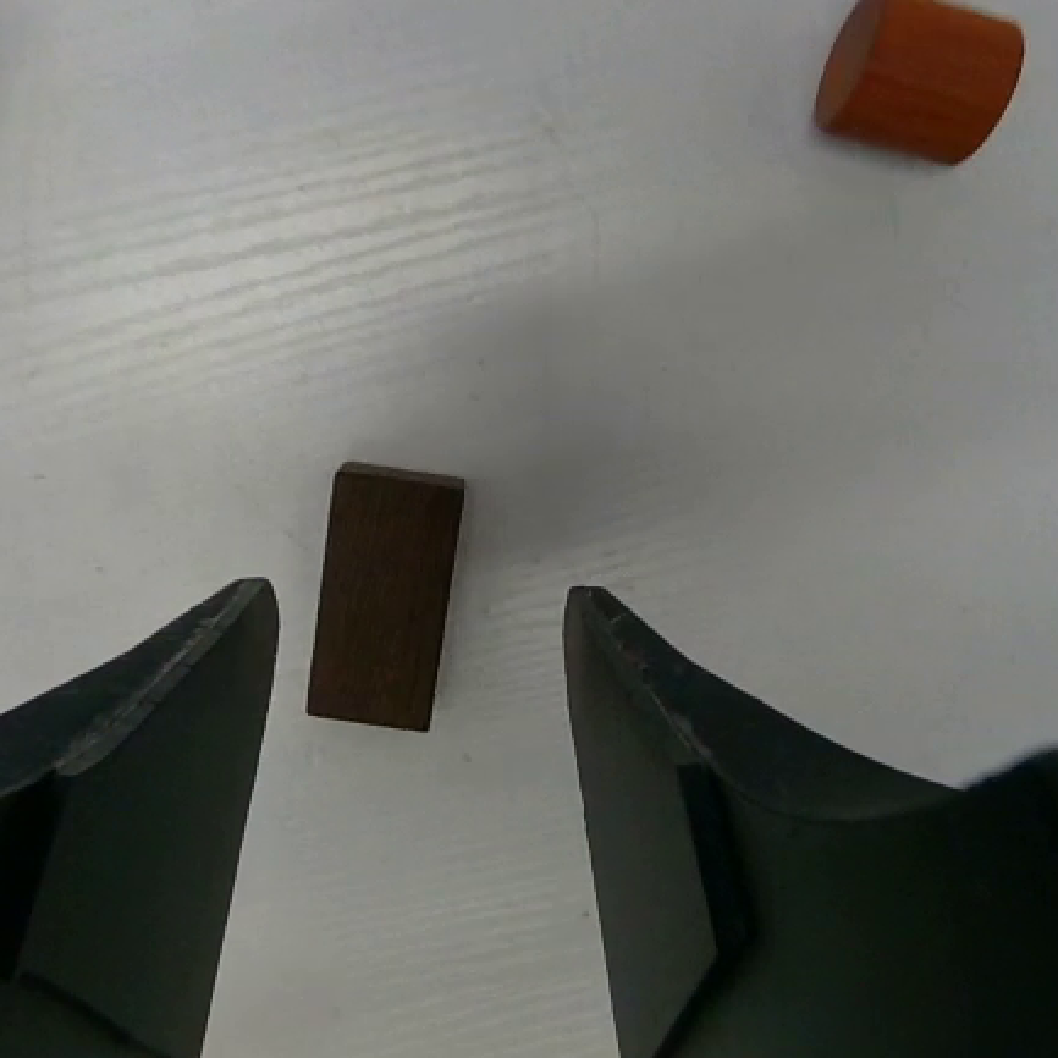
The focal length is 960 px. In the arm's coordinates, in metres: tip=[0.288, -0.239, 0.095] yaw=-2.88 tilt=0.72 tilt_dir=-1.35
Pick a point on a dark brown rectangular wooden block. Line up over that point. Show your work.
Dark brown rectangular wooden block: pixel (392, 546)
Spot straight below the gripper: (422, 521)
Offset right in the image ≈ -0.007 m
Offset up in the image ≈ -0.005 m
Image right, in the arm's axes = (cos(yaw), sin(yaw)) = (cos(-2.88), sin(-2.88)) = (-0.966, -0.259)
Image up, in the arm's axes = (-sin(yaw), cos(yaw)) = (0.259, -0.966)
Move = offset right × image right + offset up × image up = -0.007 × (-0.966, -0.259) + (-0.005) × (0.259, -0.966) = (0.005, 0.007) m
Goal = tip + move = (0.288, -0.239) + (0.005, 0.007) = (0.293, -0.232) m
Distance to move = √(0.005² + 0.007²) = 0.009 m
Lined up to begin with (within 0.02 m)? 0.009 < 0.02, so yes
